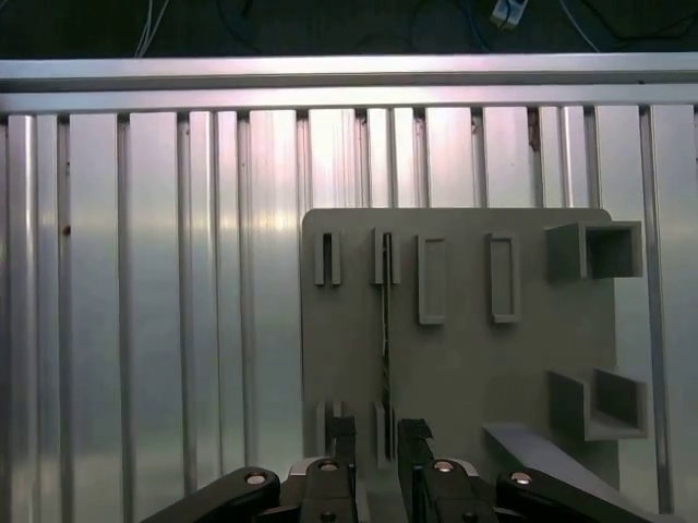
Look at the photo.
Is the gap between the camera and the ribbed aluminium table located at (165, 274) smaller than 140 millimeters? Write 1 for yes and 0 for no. 0
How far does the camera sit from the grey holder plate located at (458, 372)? About 280 millimeters from the camera.
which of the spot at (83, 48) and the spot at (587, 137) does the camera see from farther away It's the spot at (83, 48).
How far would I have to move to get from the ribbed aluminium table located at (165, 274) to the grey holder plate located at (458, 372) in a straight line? Roughly 202 millimeters in a straight line.
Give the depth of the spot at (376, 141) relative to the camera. I'd estimate 293 millimeters.
